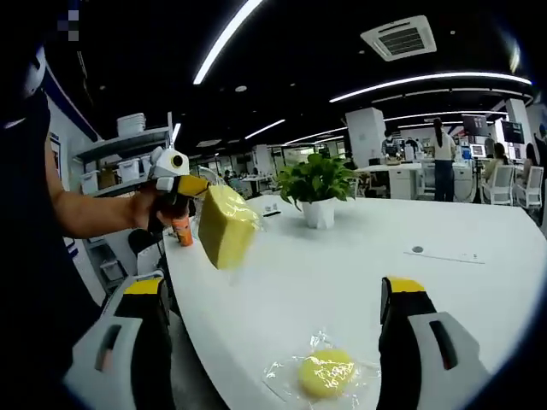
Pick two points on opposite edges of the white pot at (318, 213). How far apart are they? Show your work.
Actual size ≈ 12.6 cm
Edge pixels: (305, 217), (333, 212)
Size in the image = √((333 - 305)² + (217 - 212)²) = 28 px
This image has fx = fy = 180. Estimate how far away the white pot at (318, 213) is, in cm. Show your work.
Depth = focal length · actual size / size in the image = 180 · 12.6 / 28 = 81.0 cm
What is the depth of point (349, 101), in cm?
437.4
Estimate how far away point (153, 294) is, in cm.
7.3
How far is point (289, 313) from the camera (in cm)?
33.1
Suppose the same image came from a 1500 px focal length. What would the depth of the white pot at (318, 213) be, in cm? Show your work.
Depth = focal length · actual size / size in the image = 1500 · 12.6 / 28 = 675.0 cm
